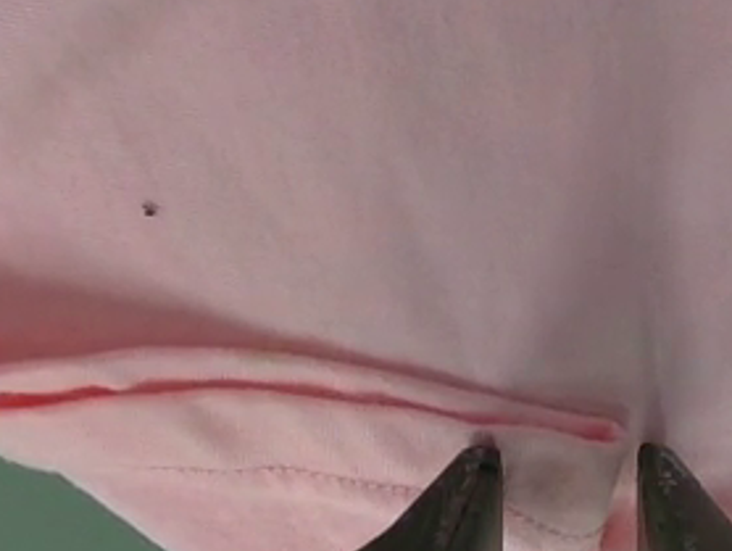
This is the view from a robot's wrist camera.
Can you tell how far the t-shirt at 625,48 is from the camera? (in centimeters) approx. 10.9 centimeters
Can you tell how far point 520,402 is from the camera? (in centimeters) approx. 14.4 centimeters
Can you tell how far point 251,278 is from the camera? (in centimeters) approx. 14.5 centimeters
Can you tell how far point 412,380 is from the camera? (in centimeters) approx. 14.7 centimeters
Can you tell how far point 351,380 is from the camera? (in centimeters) approx. 15.0 centimeters
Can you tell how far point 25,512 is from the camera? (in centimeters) approx. 19.5 centimeters
